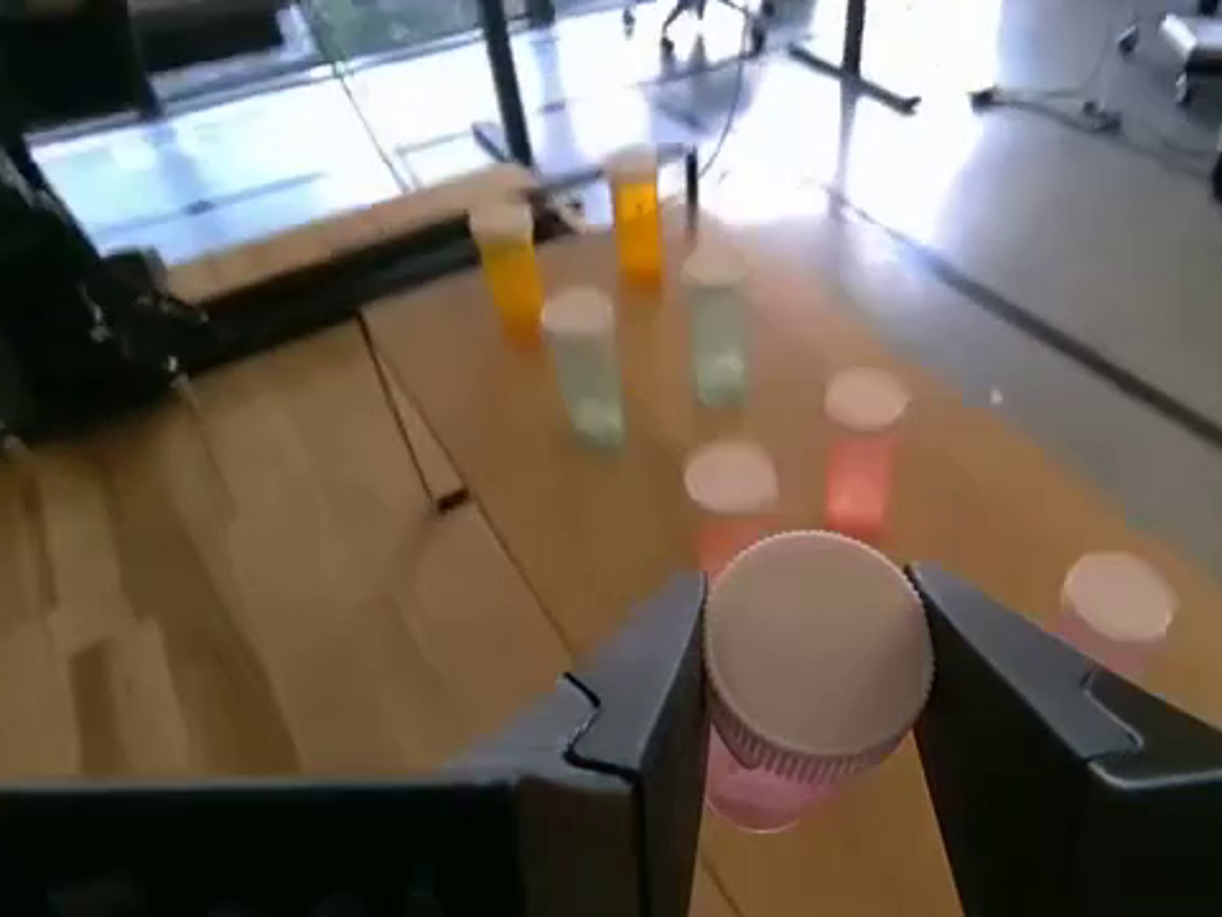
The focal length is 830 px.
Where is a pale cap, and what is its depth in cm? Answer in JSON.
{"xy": [800, 686], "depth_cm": 8.8}
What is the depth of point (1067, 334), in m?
2.001
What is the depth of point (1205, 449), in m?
1.715
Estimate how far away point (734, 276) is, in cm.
31.8
